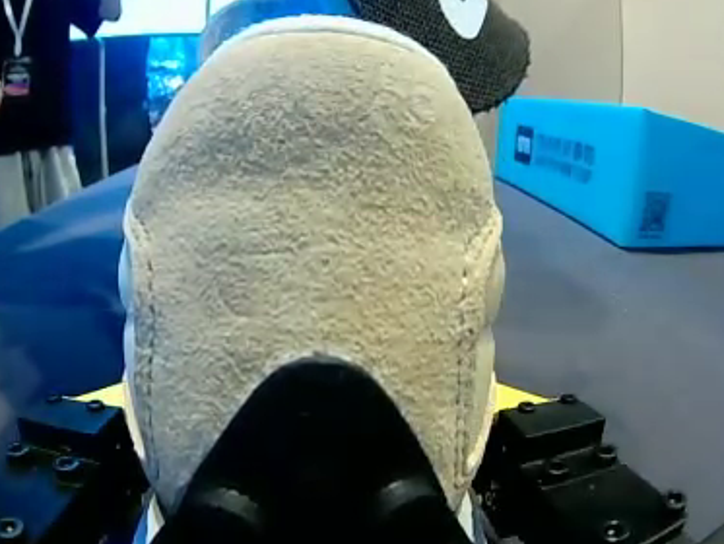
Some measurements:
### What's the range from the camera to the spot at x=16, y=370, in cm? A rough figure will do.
14

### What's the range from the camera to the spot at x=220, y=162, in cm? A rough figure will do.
7

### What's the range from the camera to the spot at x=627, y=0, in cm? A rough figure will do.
156

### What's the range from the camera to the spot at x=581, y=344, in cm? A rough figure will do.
21

